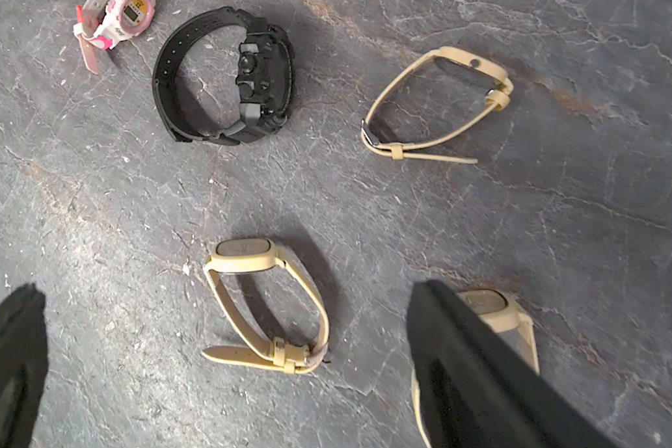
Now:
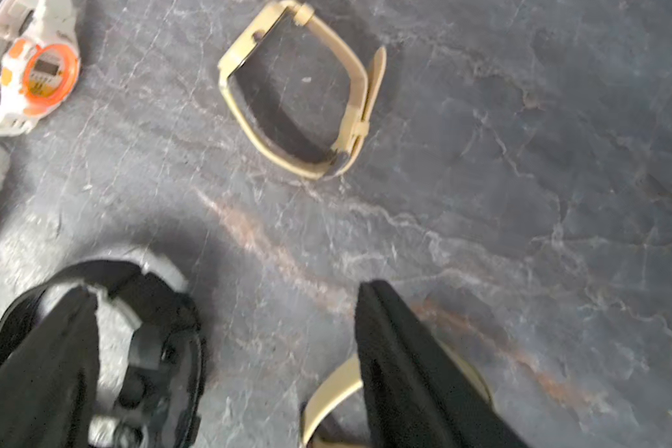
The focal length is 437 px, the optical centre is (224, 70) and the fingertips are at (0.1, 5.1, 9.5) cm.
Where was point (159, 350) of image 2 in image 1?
[262, 40]
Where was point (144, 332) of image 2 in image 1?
[250, 33]
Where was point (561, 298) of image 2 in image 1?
[567, 36]
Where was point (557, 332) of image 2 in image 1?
[566, 61]
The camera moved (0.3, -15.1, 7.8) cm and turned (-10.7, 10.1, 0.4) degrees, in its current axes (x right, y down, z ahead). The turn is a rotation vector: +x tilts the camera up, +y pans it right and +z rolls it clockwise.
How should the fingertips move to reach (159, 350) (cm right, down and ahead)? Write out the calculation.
Match in image 1: (262, 40)
Lens distortion: small
Corrected for the turn = (262, 40) rotated by (10.7, -10.1, -0.4) degrees = (184, -44)
Shift in y = -44 - 350 = -394 px
Pixels from centre = -44 - 70 = -114 px
Depth = (focal length · move down - pixels from centre · move ahead) / shift = (437 · (-15.1) - (-114) · 7.8) / (-394) = (-6598.7 - (-889.2)) / (-394) = -5709.5 / (-394) = 14.5 cm
Right of the camera ≈ -2.2 cm
Down from the camera ≈ 8.7 cm
From the fingertips = (right, down, depth) - fingertips = (-2.2, 8.7, 14.5) - (0.1, 5.1, 9.5) = (-2.3, 3.6, 5.0) cm
Between the fingers? no
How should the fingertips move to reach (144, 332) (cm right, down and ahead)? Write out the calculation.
Match in image 1: (250, 33)
Lens distortion: small
Corrected for the turn = (250, 33) rotated by (10.7, -10.1, -0.4) degrees = (171, -52)
Shift in y = -52 - 332 = -384 px
Pixels from centre = -52 - 70 = -122 px
Depth = (focal length · move down - pixels from centre · move ahead) / shift = (437 · (-15.1) - (-122) · 7.8) / (-384) = (-6598.7 - (-951.6)) / (-384) = -5647.1 / (-384) = 14.7 cm
Right of the camera ≈ -2.7 cm
Down from the camera ≈ 8.2 cm
From the fingertips = (right, down, depth) - fingertips = (-2.7, 8.2, 14.7) - (0.1, 5.1, 9.5) = (-2.8, 3.1, 5.2) cm
Between the fingers? no
